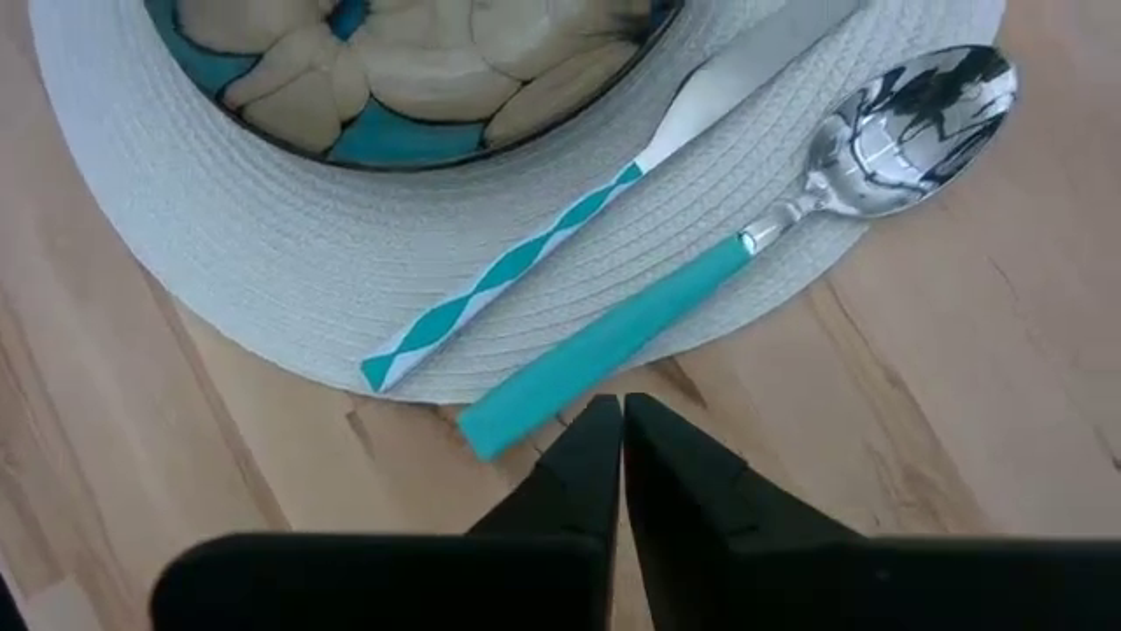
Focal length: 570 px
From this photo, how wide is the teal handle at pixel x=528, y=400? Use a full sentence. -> The real width of the teal handle at pixel x=528, y=400 is roughly 1.6 cm.
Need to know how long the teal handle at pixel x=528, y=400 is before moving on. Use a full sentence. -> The estimated length of the teal handle at pixel x=528, y=400 is 10.9 cm.
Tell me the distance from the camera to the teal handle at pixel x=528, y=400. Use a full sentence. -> The teal handle at pixel x=528, y=400 appears at a camera distance of 18.7 cm.
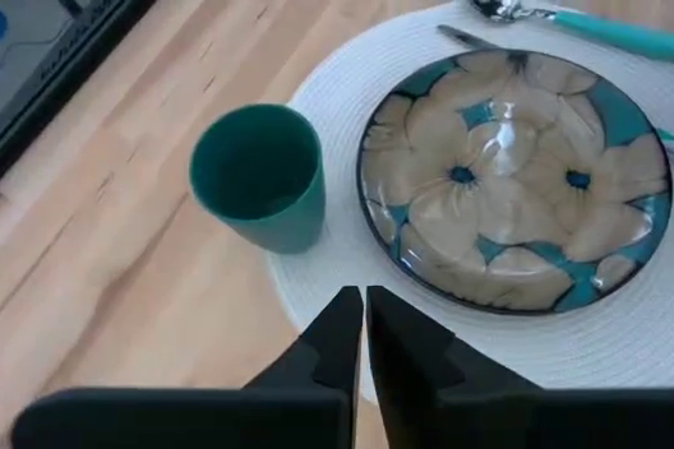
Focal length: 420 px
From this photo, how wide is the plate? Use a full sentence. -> The real width of the plate is roughly 21.0 cm.
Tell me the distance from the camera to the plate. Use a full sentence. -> The plate appears at a camera distance of 30.6 cm.
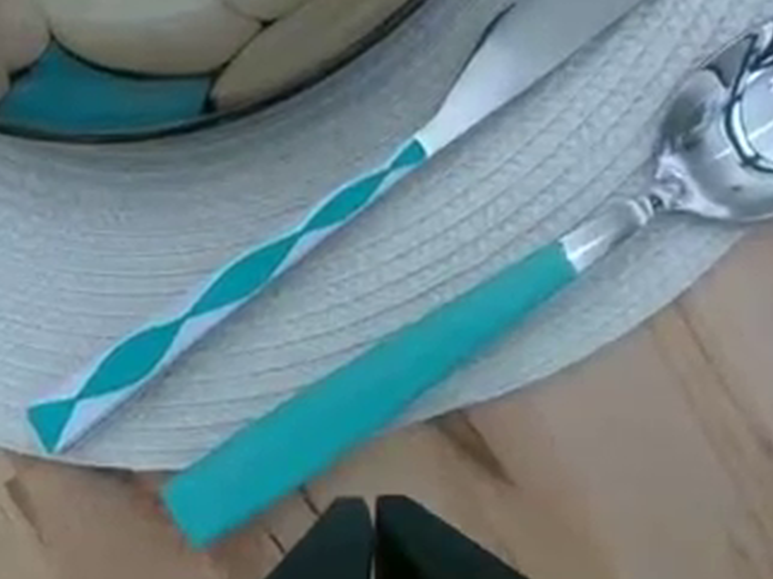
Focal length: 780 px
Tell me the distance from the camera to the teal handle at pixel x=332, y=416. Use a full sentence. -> The teal handle at pixel x=332, y=416 appears at a camera distance of 18.2 cm.
